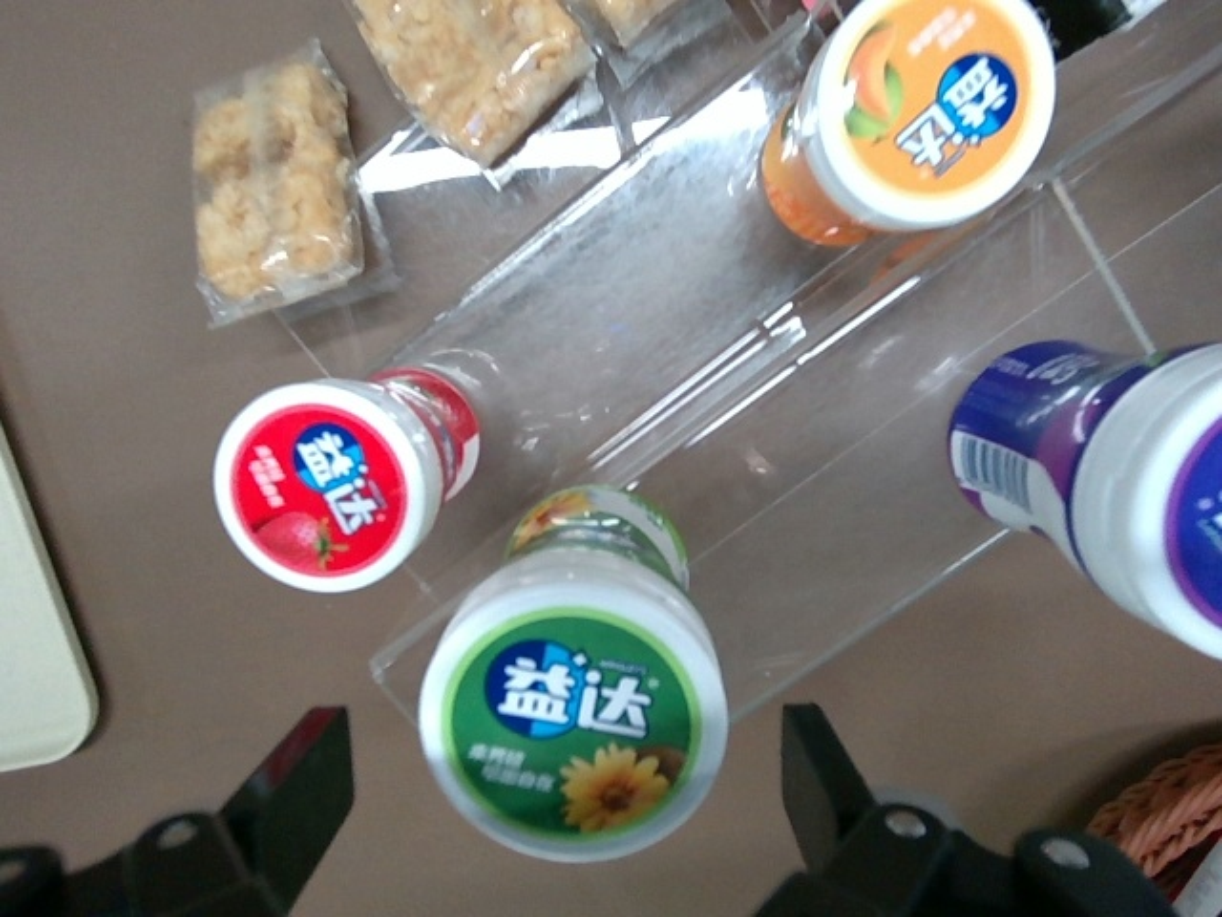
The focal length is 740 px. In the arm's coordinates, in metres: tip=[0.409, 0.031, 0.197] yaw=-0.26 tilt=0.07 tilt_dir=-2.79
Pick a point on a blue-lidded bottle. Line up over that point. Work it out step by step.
Blue-lidded bottle: pixel (1127, 476)
Spot straight below the gripper: (573, 712)
Offset right in the image ≈ 0.099 m
Offset up in the image ≈ 0.052 m
Image right, in the arm's axes = (cos(yaw), sin(yaw)) = (cos(-0.26), sin(-0.26)) = (0.966, -0.257)
Image up, in the arm's axes = (-sin(yaw), cos(yaw)) = (0.257, 0.966)
Move = offset right × image right + offset up × image up = 0.099 × (0.966, -0.257) + 0.052 × (0.257, 0.966) = (0.109, 0.025) m
Target = tip + move = (0.409, 0.031) + (0.109, 0.025) = (0.518, 0.056) m
Distance to move = √(0.109² + 0.025²) = 0.112 m
Already lined up (within 0.02 m)? 0.112 ≥ 0.02, so no
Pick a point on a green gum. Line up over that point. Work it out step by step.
Green gum: pixel (575, 702)
Spot straight below the gripper: (573, 712)
Offset right in the image ≈ 0.004 m
Offset up in the image ≈ 0.016 m
Image right, in the arm's axes = (cos(yaw), sin(yaw)) = (cos(-0.26), sin(-0.26)) = (0.966, -0.257)
Image up, in the arm's axes = (-sin(yaw), cos(yaw)) = (0.257, 0.966)
Move = offset right × image right + offset up × image up = 0.004 × (0.966, -0.257) + 0.016 × (0.257, 0.966) = (0.008, 0.014) m
Target = tip + move = (0.409, 0.031) + (0.008, 0.014) = (0.417, 0.045) m
Distance to move = √(0.008² + 0.014²) = 0.016 m
Already lined up (within 0.02 m)? 0.016 < 0.02, so yes
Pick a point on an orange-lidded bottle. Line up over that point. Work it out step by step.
Orange-lidded bottle: pixel (919, 117)
Spot straight below the gripper: (573, 712)
Offset right in the image ≈ 0.079 m
Offset up in the image ≈ 0.126 m
Image right, in the arm's axes = (cos(yaw), sin(yaw)) = (cos(-0.26), sin(-0.26)) = (0.966, -0.257)
Image up, in the arm's axes = (-sin(yaw), cos(yaw)) = (0.257, 0.966)
Move = offset right × image right + offset up × image up = 0.079 × (0.966, -0.257) + 0.126 × (0.257, 0.966) = (0.109, 0.101) m
Target = tip + move = (0.409, 0.031) + (0.109, 0.101) = (0.518, 0.132) m
Distance to move = √(0.109² + 0.101²) = 0.149 m
Already lined up (within 0.02 m)? 0.149 ≥ 0.02, so no
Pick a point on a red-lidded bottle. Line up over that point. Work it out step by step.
Red-lidded bottle: pixel (329, 480)
Spot straight below the gripper: (573, 712)
Offset right in the image ≈ -0.064 m
Offset up in the image ≈ 0.043 m
Image right, in the arm's axes = (cos(yaw), sin(yaw)) = (cos(-0.26), sin(-0.26)) = (0.966, -0.257)
Image up, in the arm's axes = (-sin(yaw), cos(yaw)) = (0.257, 0.966)
Move = offset right × image right + offset up × image up = -0.064 × (0.966, -0.257) + 0.043 × (0.257, 0.966) = (-0.051, 0.058) m
Target = tip + move = (0.409, 0.031) + (-0.051, 0.058) = (0.358, 0.089) m
Distance to move = √((-0.051)² + 0.058²) = 0.077 m
Already lined up (within 0.02 m)? 0.077 ≥ 0.02, so no
